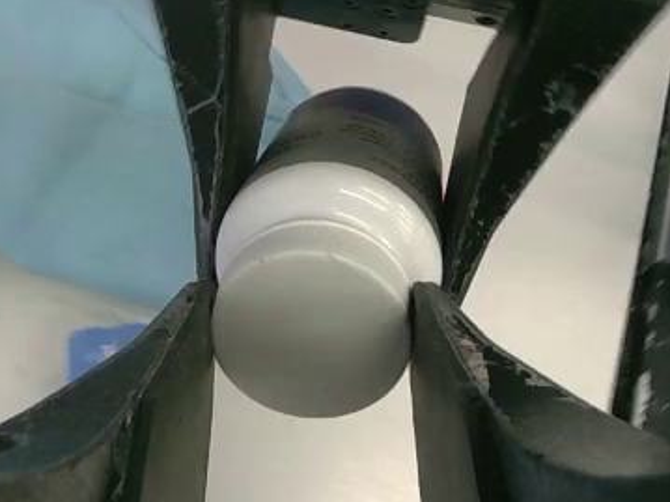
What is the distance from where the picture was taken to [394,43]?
496 millimetres

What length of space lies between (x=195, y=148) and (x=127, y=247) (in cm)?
22.3

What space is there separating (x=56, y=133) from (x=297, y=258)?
0.275 metres

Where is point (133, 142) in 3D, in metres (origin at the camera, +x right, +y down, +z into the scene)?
(-0.106, -0.057, 0.378)

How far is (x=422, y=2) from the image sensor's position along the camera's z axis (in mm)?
168

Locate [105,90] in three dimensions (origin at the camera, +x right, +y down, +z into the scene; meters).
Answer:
(-0.128, -0.090, 0.400)

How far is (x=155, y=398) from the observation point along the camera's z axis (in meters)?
0.092

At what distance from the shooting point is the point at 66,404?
0.088m

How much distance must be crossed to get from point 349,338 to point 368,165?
1.54 inches

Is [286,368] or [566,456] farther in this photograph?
[286,368]

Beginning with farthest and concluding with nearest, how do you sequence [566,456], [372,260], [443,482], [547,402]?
[372,260]
[443,482]
[547,402]
[566,456]

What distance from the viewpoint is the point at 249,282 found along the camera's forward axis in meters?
0.133

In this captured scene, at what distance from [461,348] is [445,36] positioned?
438mm

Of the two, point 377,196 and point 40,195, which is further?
point 40,195

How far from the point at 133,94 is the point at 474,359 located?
36.2 cm

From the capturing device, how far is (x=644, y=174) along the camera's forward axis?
1.551 ft

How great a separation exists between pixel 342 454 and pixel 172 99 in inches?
8.93

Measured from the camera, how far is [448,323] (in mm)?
118

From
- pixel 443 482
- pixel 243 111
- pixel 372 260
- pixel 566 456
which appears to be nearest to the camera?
pixel 566 456

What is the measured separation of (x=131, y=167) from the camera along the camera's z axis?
376 mm

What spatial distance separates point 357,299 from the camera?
13.3 cm

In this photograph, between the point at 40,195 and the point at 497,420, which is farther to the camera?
the point at 40,195

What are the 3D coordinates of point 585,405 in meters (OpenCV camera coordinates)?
(0.029, 0.018, 0.087)
